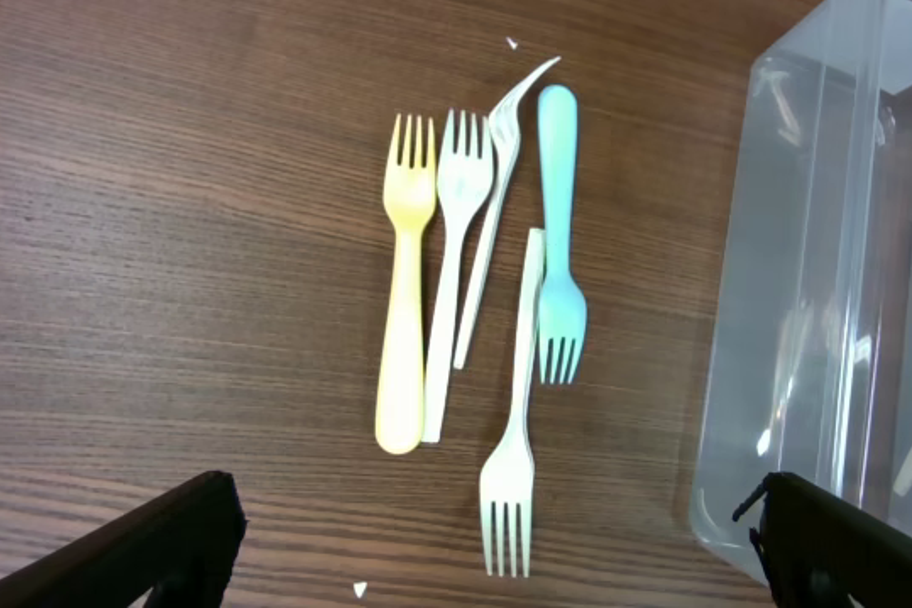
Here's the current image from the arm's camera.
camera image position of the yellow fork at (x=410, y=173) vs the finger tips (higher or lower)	higher
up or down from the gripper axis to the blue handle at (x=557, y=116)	up
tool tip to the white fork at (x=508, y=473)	175 millimeters
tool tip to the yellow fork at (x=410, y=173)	204 millimeters
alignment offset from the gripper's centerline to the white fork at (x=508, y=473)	right 3 millimeters, down 116 millimeters
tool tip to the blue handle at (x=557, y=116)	239 millimeters
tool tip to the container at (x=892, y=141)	394 millimeters
